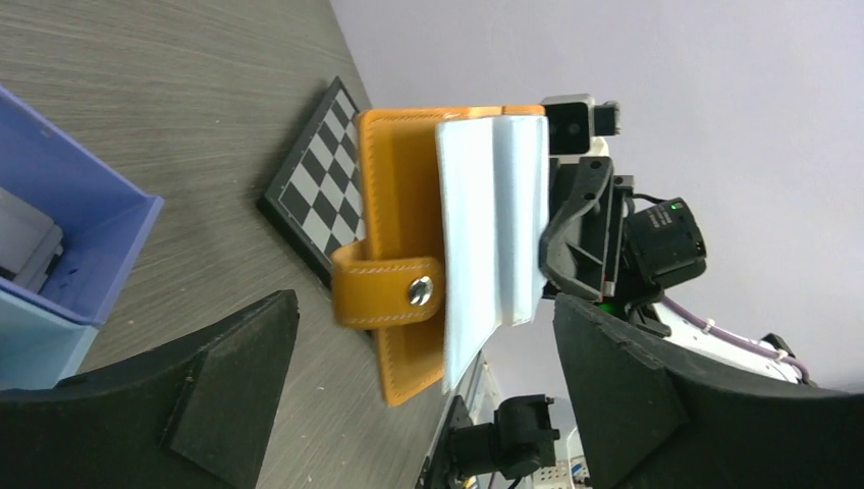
What distance is the pale cards @ column 489, row 223 from the robot's fingertips in cm? Round it.
=> 5
pointing line of jaws within 4 cm of the holder @ column 396, row 203
=> yes
How far ahead, along the approach direction, is the holder @ column 396, row 203 from the gripper fingers in cm? Round it.
=> 2
